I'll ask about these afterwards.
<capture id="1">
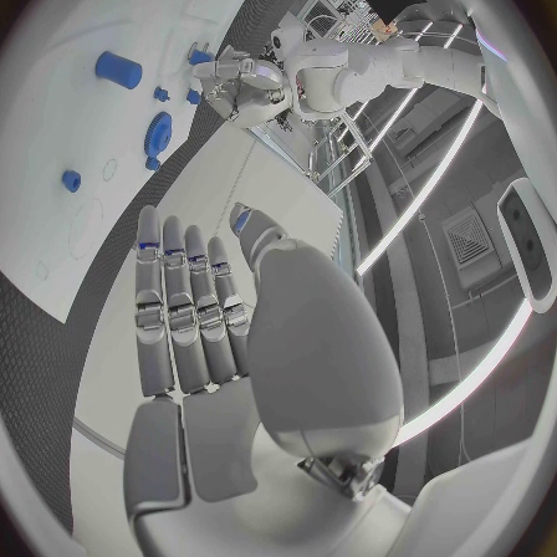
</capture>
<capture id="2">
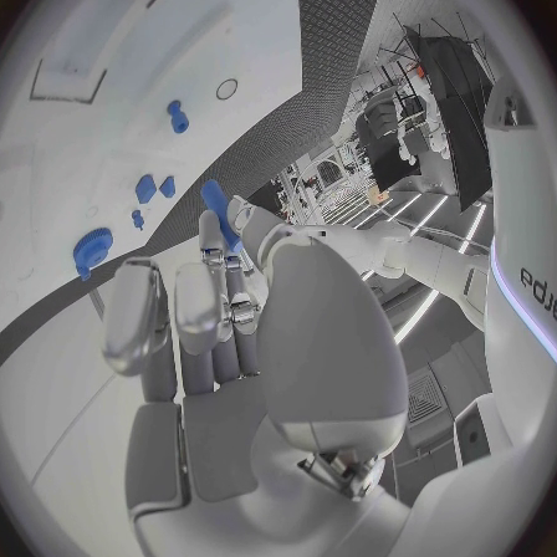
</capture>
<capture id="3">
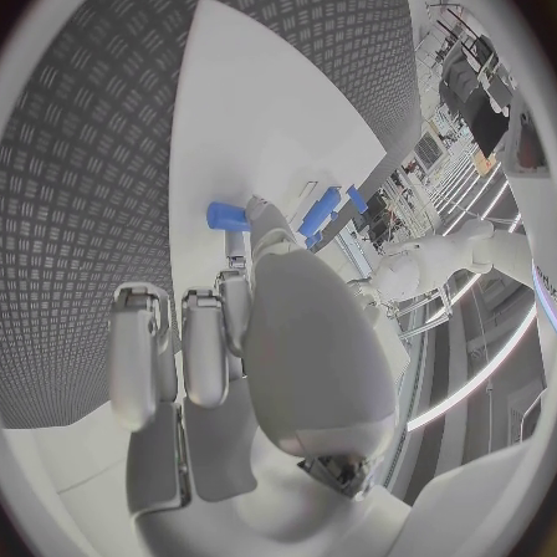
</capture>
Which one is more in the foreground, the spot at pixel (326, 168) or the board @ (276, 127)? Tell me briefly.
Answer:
the board @ (276, 127)
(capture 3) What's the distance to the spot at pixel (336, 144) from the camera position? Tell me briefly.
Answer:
About 0.5 feet.
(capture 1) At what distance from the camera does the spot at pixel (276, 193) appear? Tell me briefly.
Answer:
4.2 feet from the camera.
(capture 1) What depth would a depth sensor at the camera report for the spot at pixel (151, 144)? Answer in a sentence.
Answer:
It's 0.6 feet away.
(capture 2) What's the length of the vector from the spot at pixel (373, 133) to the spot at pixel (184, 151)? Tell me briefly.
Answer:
roughly 6.5 feet
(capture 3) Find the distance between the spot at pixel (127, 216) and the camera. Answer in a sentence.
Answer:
The depth is 0.2 feet.
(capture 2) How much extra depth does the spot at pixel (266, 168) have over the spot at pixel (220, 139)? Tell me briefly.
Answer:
Roughly 0.8 feet farther from the camera.
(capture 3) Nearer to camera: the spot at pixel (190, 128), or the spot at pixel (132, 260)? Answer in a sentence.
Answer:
That's the spot at pixel (190, 128).
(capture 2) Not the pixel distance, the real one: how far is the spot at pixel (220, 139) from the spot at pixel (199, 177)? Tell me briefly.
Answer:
roughly 0.3 feet
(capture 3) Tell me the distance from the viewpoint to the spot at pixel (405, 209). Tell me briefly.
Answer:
Estimated at 3.5 feet.
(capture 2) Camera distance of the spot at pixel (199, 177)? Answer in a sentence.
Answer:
I'd say 0.8 feet.
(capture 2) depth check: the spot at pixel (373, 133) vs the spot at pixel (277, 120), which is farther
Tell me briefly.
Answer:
Probably the spot at pixel (373, 133).
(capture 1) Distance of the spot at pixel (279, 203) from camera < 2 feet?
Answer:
No.
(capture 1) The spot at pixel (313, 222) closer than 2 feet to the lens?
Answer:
No.
